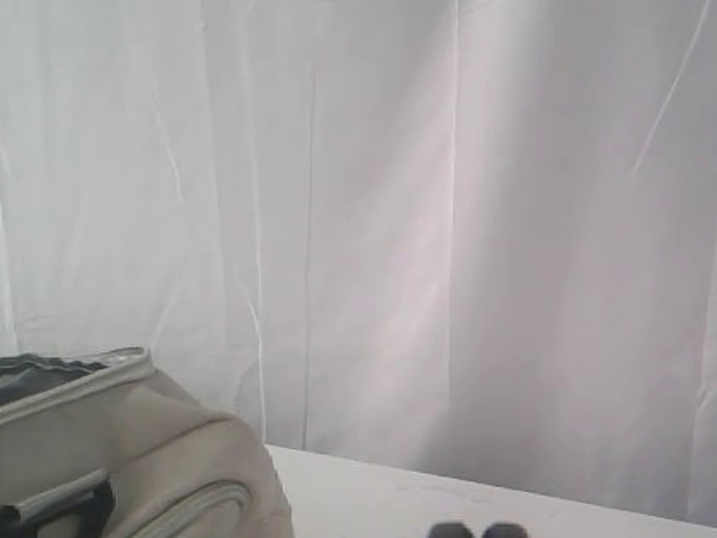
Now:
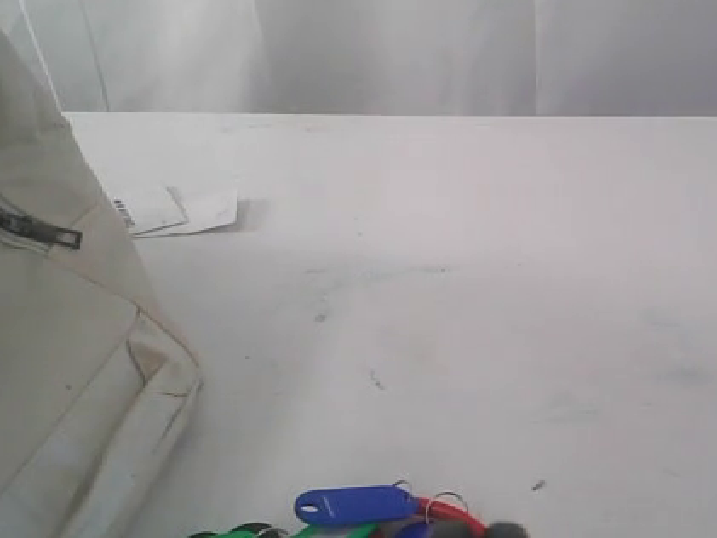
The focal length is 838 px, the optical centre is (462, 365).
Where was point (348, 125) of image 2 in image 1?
[509, 501]
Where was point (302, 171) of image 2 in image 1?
out of view
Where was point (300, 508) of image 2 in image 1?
out of view
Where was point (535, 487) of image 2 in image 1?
out of view
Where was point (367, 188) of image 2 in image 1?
out of view
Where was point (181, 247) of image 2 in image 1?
out of view
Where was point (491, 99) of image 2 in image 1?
[643, 494]
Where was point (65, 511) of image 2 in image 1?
out of view
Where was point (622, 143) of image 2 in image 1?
out of view
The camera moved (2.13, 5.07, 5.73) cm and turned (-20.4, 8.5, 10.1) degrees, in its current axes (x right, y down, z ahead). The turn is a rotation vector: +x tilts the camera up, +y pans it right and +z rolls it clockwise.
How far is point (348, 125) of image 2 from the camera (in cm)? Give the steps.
Same point in image 1: (509, 501)
Lens distortion: small
Without the rotation = (509, 501) rotated by (20.4, -8.5, -10.1) degrees = (380, 201)
Shift in y = 201 - 125 = 76 px
Pixels from centre = 201 - 365 = -164 px
Depth = (focal length * move down - pixels from centre * move ahead) / shift = (838 * 5.07 - (-164) * 5.73) / 76 = (4248.66 - (-939.72)) / 76 = 5188.38 / 76 = 68.3 cm
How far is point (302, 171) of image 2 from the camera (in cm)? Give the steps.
Same point in image 1: out of view, so can't triangulate
Depth: about 61.6 cm
